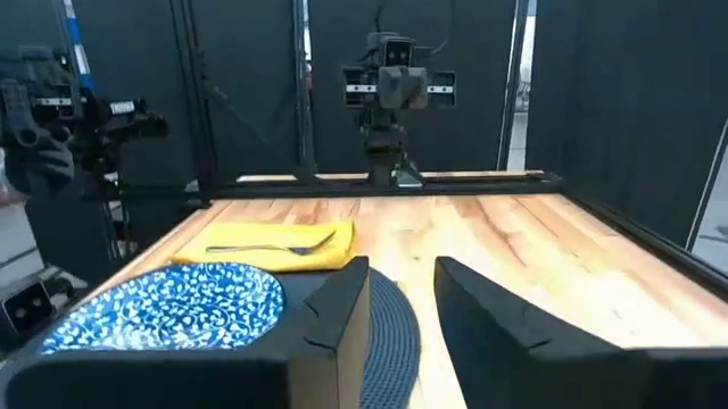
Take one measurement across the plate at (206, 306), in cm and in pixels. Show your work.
True span ≈ 20.1 cm
Edge pixels: (77, 310), (284, 303)
Apparent span = sqrt((284 - 77)^2 + (310 - 303)^2) = 207 px
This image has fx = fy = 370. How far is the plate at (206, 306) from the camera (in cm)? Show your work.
Distance = focal length * true span / apparent span = 370 * 20.1 / 207 = 35.9 cm
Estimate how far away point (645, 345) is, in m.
0.32
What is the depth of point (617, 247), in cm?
51.1
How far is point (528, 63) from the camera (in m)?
1.56
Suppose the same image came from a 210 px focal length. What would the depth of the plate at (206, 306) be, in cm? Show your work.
Distance = focal length * true span / apparent span = 210 * 20.1 / 207 = 20.4 cm
